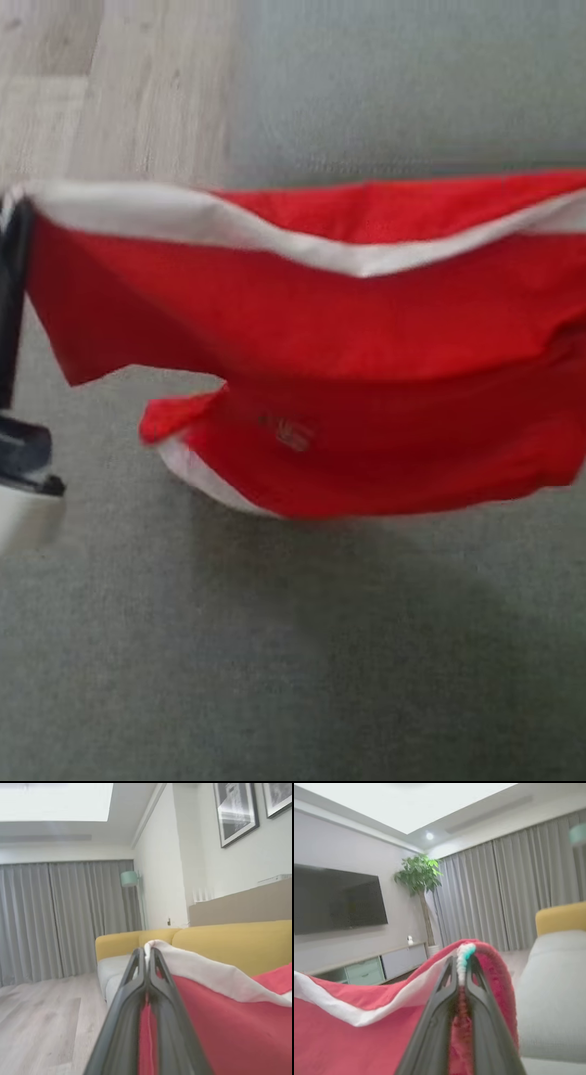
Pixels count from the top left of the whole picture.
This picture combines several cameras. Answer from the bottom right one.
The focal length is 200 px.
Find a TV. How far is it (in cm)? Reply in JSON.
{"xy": [332, 896], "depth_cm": 228.3}
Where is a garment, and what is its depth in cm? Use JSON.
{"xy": [334, 1022], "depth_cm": 16.6}
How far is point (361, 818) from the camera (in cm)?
268.0
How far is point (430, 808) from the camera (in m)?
2.744
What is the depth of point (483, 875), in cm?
380.7
